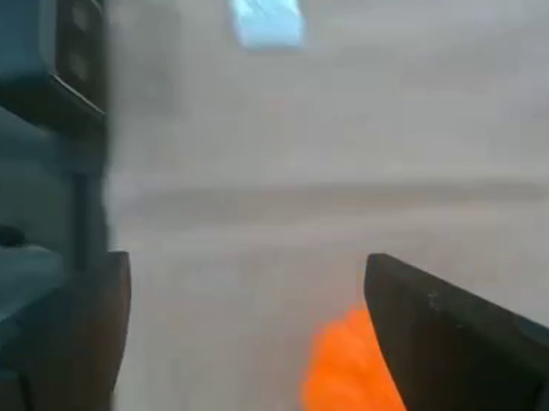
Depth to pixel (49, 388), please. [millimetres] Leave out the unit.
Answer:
59
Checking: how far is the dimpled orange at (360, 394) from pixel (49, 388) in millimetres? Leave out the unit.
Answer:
107
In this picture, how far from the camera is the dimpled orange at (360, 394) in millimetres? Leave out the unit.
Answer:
145
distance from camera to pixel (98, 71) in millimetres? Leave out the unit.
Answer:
175
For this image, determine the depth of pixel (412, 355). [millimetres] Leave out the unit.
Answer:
93
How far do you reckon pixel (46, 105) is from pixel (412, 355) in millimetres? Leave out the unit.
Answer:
135
